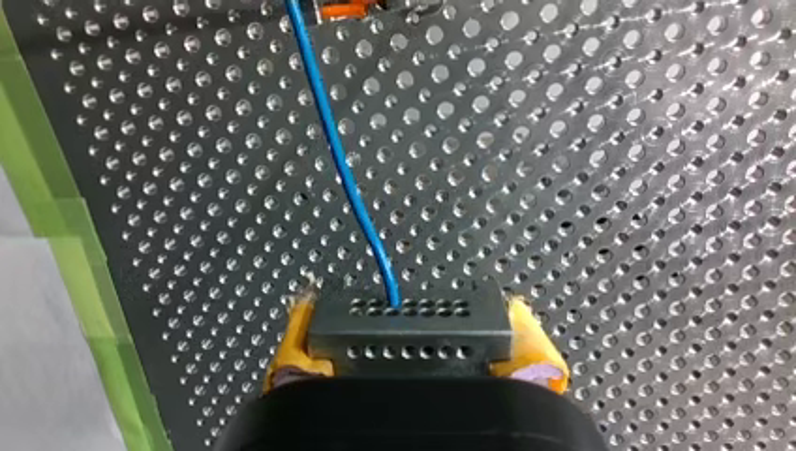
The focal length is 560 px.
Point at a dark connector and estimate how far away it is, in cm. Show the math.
Pixel: (410, 318)
Edge pixels: (309, 328), (509, 330)
Size in pixels = √((509 - 309)² + (330 - 328)²) = 200 px
Actual size ≈ 4.1 cm
Depth = focal length · actual size / size in pixels = 560 · 4.1 / 200 = 11.5 cm
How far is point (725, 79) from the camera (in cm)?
29.2
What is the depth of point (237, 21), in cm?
32.0
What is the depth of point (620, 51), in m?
0.29
